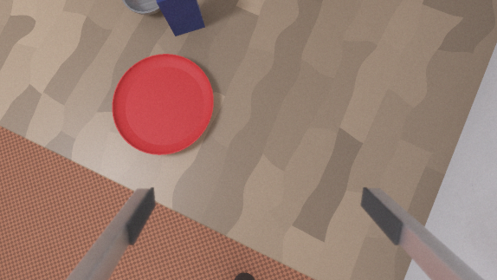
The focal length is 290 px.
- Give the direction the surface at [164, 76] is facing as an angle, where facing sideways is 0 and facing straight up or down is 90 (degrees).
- 90 deg
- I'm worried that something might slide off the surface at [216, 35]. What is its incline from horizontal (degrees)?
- 0 deg
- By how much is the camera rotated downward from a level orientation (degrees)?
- 79 deg
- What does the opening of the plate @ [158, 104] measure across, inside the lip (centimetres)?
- 16.1 cm
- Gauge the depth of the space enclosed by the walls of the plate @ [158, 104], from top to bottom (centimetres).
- 1.1 cm
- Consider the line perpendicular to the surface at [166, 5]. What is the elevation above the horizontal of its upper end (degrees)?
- 0 deg
